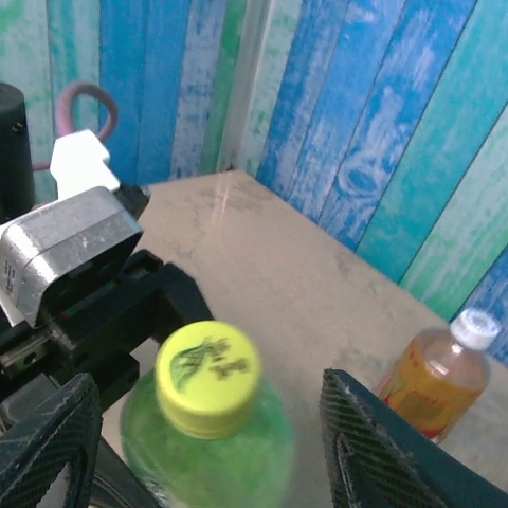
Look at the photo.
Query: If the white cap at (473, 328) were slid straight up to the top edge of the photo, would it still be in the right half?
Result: yes
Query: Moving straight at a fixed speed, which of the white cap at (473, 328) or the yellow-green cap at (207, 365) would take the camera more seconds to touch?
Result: the white cap
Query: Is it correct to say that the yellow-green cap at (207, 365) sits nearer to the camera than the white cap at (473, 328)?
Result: yes
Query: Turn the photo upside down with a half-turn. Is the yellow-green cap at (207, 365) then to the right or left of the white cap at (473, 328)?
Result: right
